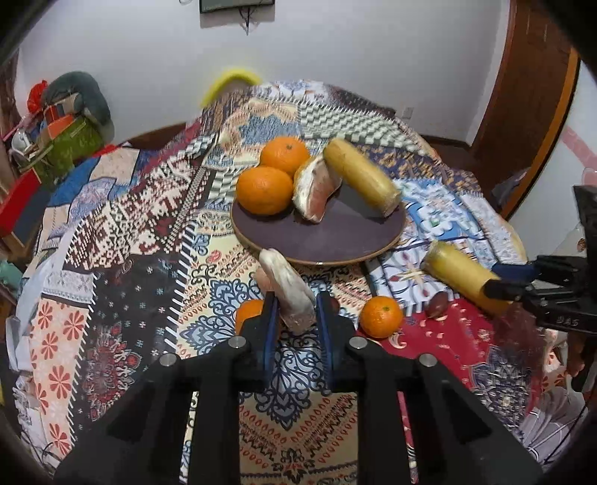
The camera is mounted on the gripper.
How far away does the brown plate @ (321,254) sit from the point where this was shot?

about 20.6 centimeters

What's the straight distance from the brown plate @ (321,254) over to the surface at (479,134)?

about 232.2 centimeters

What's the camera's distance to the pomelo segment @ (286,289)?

about 10.9 centimeters

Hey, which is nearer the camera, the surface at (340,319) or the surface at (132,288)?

the surface at (340,319)

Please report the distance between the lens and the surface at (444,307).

about 16.4 centimeters

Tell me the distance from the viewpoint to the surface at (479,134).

about 147.5 centimeters

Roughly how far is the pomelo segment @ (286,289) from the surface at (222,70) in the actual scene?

about 142.2 centimeters

